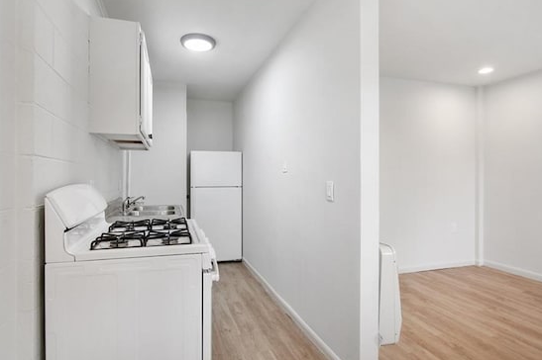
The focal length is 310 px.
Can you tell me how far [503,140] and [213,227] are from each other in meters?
3.92

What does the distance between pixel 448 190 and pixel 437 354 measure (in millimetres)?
2630

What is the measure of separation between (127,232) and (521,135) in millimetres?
4476

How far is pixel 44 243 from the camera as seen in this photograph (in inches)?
48.4

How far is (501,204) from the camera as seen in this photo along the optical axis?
411cm

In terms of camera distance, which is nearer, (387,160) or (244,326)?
(244,326)

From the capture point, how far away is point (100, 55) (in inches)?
72.6

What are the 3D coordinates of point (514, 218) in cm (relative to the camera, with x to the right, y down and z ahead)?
(301, 47, 397)

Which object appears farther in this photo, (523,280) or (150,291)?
(523,280)

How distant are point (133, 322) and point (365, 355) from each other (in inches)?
48.7

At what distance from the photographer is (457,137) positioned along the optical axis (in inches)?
167

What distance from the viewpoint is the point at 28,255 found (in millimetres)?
1150

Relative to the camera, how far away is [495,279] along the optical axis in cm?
377

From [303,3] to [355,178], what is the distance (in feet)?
4.53

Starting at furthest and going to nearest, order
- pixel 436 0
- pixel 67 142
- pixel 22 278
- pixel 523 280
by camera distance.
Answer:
pixel 523 280
pixel 436 0
pixel 67 142
pixel 22 278

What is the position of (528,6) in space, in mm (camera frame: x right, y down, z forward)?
(1873, -1265, 2364)

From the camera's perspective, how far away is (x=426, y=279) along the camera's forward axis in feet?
12.3

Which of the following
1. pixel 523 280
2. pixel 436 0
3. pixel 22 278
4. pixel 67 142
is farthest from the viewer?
pixel 523 280

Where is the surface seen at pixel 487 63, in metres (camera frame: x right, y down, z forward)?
(2.36, -1.26, 3.51)

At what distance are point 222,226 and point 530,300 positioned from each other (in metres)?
3.45

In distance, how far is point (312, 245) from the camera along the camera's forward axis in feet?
7.57

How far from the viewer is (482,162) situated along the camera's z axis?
4.34m

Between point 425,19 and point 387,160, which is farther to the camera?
point 387,160
